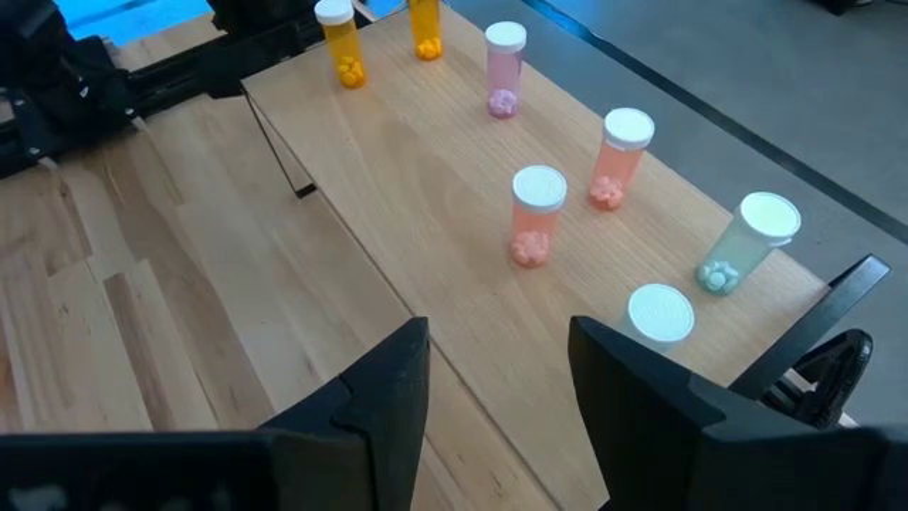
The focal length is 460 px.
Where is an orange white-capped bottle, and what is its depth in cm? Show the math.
Position in the image: (536, 185)
Endpoints: (512, 215), (556, 218)
Apparent size = √((556 − 512)² + (218 − 215)²) = 44 px
Real size ≈ 2.3 cm
Distance from the camera = focal length × real size / apparent size = 460 × 2.3 / 44 = 24.0 cm
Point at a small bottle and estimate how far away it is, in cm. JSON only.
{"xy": [763, 226], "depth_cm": 20.7}
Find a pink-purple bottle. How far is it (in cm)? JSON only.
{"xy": [505, 34], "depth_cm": 29.3}
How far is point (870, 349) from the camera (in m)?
0.324
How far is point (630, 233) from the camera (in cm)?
28.3
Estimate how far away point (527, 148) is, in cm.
32.5
